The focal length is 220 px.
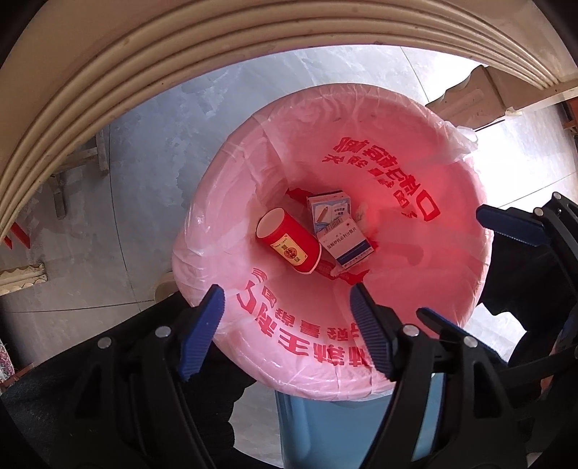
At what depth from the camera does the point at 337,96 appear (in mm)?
134

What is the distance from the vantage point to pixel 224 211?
0.159 meters

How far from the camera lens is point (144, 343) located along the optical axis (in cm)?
6.3

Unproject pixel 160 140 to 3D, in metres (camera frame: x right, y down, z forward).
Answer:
(-0.277, -0.198, 0.393)

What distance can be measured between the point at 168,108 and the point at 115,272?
0.407 m

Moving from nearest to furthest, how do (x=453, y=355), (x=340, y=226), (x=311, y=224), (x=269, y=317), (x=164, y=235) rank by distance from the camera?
1. (x=453, y=355)
2. (x=269, y=317)
3. (x=340, y=226)
4. (x=311, y=224)
5. (x=164, y=235)

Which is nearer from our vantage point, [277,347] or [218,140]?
[277,347]

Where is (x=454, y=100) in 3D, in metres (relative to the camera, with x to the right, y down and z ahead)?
(0.228, -0.182, 0.202)

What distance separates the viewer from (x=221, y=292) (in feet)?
0.374

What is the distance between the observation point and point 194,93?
1.268 feet

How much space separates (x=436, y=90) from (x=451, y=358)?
0.642m

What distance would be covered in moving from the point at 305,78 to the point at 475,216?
1.380 feet

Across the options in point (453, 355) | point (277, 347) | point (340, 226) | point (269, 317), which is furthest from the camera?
point (340, 226)

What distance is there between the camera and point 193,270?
0.450 ft

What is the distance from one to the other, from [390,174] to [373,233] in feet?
0.439

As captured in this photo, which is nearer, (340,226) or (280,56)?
(340,226)

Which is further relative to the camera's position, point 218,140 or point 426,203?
point 218,140

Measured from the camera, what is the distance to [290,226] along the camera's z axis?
0.991ft

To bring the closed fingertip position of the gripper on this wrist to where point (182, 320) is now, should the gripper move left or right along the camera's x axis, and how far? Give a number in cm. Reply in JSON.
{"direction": "left", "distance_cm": 4.6}

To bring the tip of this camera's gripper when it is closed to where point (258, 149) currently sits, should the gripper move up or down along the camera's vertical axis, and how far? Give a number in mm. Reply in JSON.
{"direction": "up", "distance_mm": 96}

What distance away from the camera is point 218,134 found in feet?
1.309

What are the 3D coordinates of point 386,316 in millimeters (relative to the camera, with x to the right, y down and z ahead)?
(42, 37, 85)

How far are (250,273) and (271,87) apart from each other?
1.266 ft

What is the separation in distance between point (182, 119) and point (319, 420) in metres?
0.588

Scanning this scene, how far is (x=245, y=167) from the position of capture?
157 mm

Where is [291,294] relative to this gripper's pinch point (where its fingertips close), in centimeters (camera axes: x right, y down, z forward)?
(0.4, 4.9, 16.0)

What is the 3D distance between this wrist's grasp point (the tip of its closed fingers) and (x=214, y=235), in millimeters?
64
